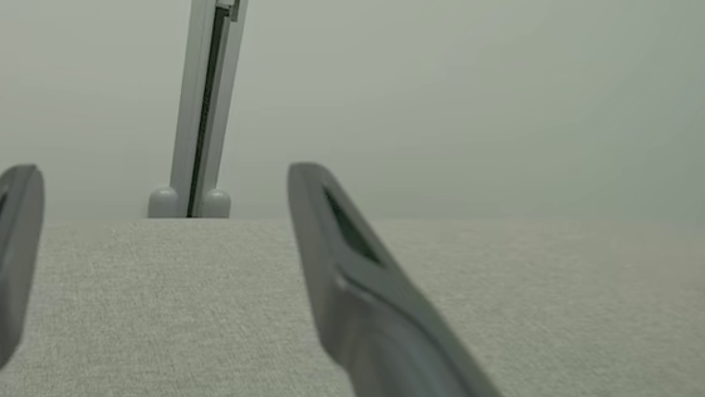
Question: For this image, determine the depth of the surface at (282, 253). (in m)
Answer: 0.457m

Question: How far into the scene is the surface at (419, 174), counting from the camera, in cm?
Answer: 94.0cm

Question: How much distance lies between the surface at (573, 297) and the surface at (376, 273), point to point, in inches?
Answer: 17.4in

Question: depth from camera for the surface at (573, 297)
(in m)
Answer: 0.497m

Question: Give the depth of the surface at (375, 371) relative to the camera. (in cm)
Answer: 7.7cm

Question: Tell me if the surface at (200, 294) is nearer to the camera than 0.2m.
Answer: No

